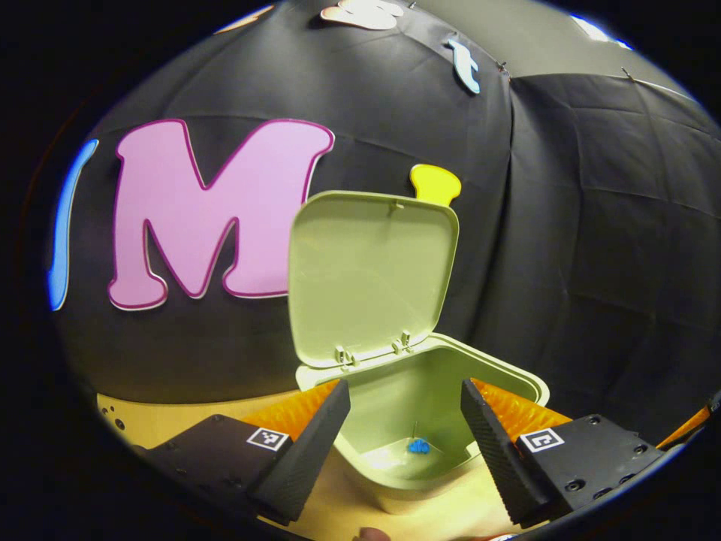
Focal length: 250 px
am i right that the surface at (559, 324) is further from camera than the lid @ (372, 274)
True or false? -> True
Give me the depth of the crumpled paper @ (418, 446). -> 14.4 in
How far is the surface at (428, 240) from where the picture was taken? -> 10.2 in
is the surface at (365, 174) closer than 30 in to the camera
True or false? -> True
